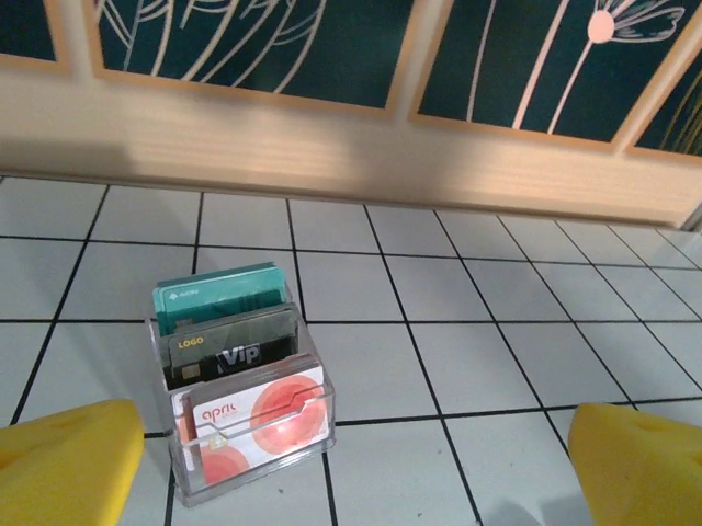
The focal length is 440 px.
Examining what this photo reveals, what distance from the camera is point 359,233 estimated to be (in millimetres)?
512

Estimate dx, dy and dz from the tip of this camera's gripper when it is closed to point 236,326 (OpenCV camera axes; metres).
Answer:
(-0.077, 0.007, 0.199)

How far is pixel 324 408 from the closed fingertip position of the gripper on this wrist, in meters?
0.209

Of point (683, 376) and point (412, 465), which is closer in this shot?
point (412, 465)

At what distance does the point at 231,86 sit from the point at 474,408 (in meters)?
0.410

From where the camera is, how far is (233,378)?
27.3 cm

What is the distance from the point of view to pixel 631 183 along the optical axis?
26.82 inches

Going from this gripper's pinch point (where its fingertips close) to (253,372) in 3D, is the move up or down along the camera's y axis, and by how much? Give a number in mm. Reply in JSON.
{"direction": "down", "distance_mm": 35}

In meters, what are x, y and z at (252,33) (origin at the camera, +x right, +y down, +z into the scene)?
(-0.099, -0.240, 0.445)

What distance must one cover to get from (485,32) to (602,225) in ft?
1.186

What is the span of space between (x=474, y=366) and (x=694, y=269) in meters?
0.465

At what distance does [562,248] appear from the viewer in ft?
1.934

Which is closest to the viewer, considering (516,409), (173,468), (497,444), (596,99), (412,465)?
(173,468)

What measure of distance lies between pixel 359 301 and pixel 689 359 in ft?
1.215

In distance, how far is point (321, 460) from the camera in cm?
30.0

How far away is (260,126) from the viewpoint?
510 mm

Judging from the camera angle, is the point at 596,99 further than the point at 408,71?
Yes

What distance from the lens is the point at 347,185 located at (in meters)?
0.584

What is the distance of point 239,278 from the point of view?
0.310m

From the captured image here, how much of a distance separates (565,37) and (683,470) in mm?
576

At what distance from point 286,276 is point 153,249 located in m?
0.132

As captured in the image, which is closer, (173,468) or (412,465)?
(173,468)

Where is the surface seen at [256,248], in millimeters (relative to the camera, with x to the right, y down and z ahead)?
(-97, -18, 454)

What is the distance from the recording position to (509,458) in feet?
1.092

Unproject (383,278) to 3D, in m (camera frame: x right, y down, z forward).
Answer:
(0.037, 0.014, 0.461)

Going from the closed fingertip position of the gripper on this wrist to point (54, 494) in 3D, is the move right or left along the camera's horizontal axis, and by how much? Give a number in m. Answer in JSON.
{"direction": "left", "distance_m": 0.048}

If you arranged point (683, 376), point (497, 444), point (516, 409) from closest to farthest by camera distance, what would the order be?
1. point (497, 444)
2. point (516, 409)
3. point (683, 376)
